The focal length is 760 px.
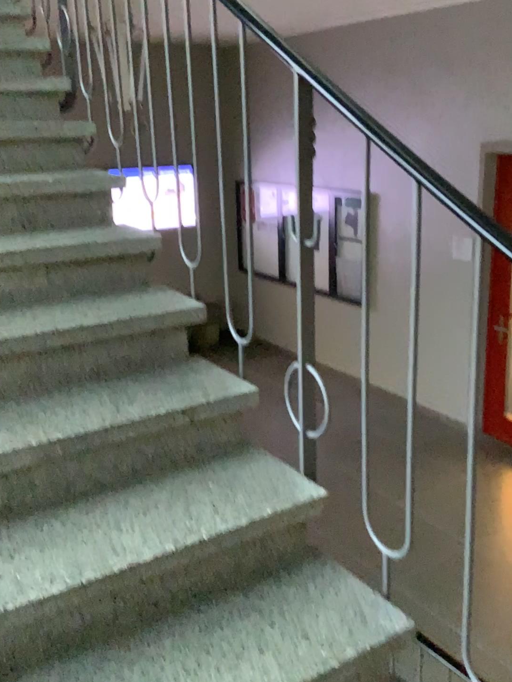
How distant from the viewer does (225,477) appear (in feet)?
5.97

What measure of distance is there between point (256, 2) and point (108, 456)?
3720 mm

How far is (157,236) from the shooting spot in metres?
2.28

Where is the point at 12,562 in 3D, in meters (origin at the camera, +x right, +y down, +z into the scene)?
(-0.48, 0.43, 1.50)

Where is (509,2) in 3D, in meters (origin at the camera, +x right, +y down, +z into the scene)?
(1.62, -2.16, 4.73)

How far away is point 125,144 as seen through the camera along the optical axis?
2.51 m

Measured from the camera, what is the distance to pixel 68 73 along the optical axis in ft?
9.60

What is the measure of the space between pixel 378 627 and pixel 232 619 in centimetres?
30

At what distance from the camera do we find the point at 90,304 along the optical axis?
7.08 feet

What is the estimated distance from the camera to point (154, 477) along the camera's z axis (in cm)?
181

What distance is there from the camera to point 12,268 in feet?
7.10

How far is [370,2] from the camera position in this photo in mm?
4742

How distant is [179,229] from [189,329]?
1.04 feet

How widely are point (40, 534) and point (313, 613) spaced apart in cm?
59

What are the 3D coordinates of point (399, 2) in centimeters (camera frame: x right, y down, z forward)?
(92, -217, 476)

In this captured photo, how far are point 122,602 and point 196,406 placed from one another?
49 cm

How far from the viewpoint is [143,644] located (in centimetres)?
151

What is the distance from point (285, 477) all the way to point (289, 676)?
491 millimetres
